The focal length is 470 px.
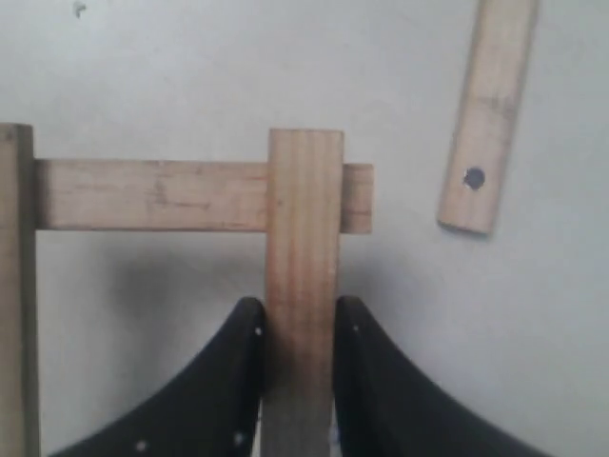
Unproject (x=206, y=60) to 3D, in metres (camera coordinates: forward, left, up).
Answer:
(0.170, 0.035, 0.054)

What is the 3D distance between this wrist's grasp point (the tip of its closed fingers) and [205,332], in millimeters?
60

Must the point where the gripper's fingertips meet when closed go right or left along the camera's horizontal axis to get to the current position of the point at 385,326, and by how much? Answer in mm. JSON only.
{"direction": "right", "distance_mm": 30}

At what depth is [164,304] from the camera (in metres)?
0.167

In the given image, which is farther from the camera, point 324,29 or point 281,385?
point 324,29

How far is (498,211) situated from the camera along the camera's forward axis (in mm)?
170

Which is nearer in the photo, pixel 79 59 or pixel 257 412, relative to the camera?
pixel 257 412

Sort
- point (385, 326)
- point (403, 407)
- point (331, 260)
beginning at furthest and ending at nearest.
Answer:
point (385, 326) > point (331, 260) > point (403, 407)

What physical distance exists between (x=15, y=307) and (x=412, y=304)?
0.122 m

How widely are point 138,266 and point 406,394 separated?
12.3cm

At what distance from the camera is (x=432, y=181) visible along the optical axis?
0.170 meters

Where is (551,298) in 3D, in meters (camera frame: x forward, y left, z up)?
(0.169, -0.089, -0.032)

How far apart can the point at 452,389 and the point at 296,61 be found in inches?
5.13

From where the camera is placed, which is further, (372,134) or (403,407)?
(372,134)

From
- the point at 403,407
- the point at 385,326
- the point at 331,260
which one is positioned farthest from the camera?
the point at 385,326

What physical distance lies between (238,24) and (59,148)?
0.255 ft

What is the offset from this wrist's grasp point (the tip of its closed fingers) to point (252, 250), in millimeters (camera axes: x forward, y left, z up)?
(48, 18, 17)

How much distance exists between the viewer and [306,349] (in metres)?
0.096

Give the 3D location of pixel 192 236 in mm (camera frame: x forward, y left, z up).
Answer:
(168, 40, -10)

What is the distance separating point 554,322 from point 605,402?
3.4 centimetres

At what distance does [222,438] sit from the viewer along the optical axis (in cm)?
6.2

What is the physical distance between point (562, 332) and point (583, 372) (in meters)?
0.016

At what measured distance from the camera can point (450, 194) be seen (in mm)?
170

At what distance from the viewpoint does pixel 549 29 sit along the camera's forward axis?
0.562 feet

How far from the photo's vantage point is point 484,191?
0.170 meters

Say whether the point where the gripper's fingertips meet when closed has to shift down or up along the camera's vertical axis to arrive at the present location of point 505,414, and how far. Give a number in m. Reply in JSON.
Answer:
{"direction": "down", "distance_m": 0.041}

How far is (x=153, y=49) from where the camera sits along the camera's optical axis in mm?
169
